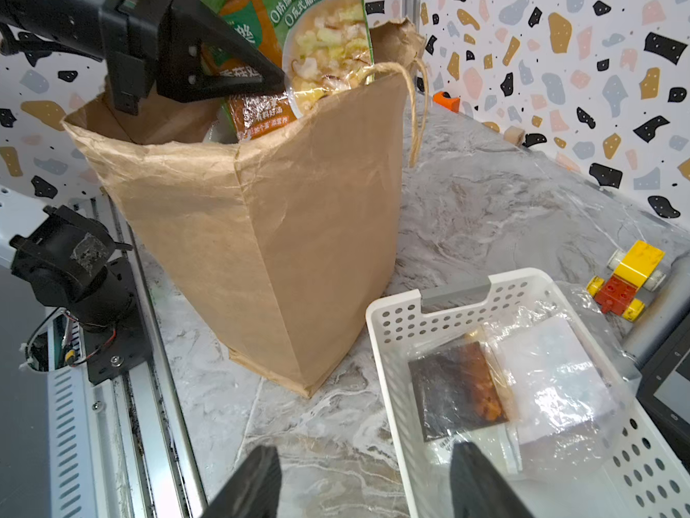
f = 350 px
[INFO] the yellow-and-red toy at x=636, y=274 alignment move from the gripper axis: 317 millimetres right and 106 millimetres down
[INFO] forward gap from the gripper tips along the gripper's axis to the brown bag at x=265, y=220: 163 millimetres
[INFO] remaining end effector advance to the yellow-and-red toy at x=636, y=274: 301 millimetres
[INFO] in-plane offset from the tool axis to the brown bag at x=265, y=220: 72 millimetres left and 5 millimetres up
